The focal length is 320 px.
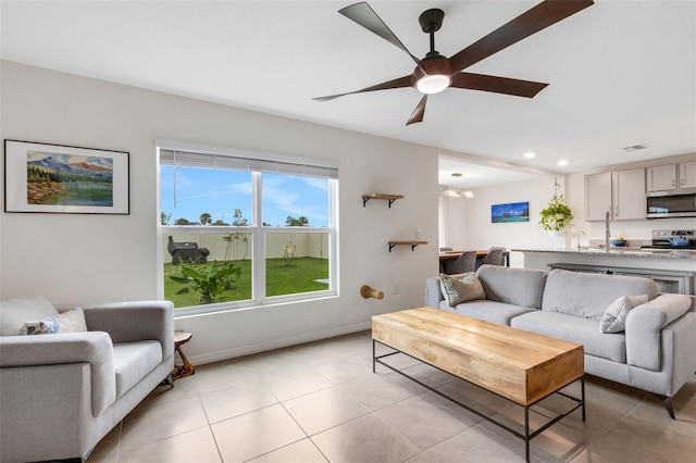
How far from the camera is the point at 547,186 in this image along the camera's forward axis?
680 cm

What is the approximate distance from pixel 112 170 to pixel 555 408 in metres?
3.78

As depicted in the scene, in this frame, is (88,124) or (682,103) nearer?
(88,124)

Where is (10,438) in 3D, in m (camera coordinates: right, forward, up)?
(-1.66, 1.58, -1.02)

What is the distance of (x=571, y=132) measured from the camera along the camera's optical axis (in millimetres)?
4035

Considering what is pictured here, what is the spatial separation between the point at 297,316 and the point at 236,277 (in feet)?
2.58

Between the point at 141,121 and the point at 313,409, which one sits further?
the point at 141,121

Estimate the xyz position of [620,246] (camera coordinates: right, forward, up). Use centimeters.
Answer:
(452, 533, -24)

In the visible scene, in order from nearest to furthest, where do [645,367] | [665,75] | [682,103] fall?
[645,367], [665,75], [682,103]

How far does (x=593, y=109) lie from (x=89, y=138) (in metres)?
4.67

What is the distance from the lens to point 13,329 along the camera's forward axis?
188 centimetres

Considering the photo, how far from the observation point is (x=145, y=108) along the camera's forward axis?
280cm

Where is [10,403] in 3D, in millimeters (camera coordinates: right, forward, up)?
(-1644, 1562, -839)

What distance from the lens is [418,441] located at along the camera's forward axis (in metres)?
1.85

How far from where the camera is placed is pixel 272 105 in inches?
126

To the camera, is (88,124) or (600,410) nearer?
(600,410)

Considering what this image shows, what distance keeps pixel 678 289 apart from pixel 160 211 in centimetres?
521

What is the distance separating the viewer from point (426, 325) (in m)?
2.51

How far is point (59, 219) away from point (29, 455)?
163 centimetres

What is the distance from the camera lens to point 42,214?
2.43 metres

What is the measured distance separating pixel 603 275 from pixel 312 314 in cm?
284

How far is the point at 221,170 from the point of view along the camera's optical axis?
3238 millimetres

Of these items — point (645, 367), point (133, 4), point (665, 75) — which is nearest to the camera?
point (133, 4)
